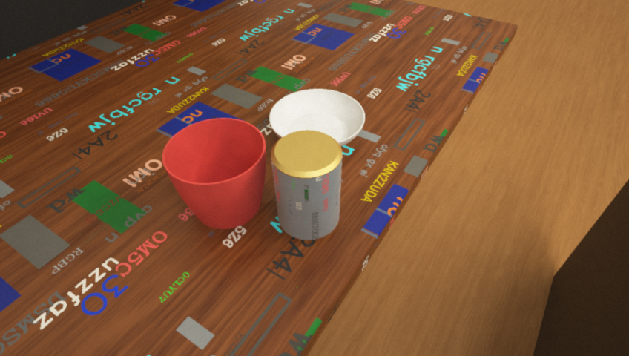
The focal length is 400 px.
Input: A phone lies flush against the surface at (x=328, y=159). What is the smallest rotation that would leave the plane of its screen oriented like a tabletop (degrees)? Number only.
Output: 1
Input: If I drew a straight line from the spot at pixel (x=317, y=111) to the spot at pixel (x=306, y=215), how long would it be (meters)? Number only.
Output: 0.250
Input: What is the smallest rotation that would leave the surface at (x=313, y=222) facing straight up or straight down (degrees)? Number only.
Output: 90
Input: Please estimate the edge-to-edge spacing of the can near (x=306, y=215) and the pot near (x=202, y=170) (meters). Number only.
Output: 0.012
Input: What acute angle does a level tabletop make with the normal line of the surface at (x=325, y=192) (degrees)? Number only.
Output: 0
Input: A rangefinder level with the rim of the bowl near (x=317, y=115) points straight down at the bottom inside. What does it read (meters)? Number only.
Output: 0.029
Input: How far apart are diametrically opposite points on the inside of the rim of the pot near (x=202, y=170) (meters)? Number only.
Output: 0.108
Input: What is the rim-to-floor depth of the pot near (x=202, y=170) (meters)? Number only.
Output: 0.088
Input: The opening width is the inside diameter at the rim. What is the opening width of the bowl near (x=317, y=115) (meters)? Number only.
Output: 0.135
